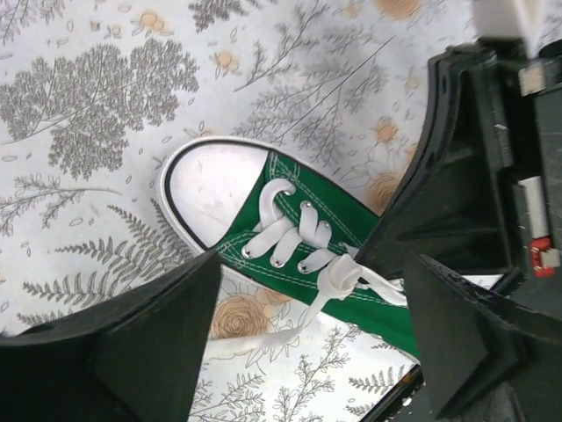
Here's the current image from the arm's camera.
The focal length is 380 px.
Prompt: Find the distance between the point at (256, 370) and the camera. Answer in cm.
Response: Roughly 26.8 centimeters.

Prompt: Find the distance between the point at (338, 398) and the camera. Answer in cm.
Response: Roughly 27.2 centimeters.

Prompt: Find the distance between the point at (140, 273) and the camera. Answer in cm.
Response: Roughly 26.7 centimeters.

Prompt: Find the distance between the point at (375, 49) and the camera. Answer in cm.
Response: Roughly 30.0 centimeters.

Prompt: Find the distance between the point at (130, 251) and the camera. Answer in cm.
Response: Roughly 26.8 centimeters.

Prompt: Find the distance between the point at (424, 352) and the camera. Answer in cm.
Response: Roughly 11.6 centimeters.

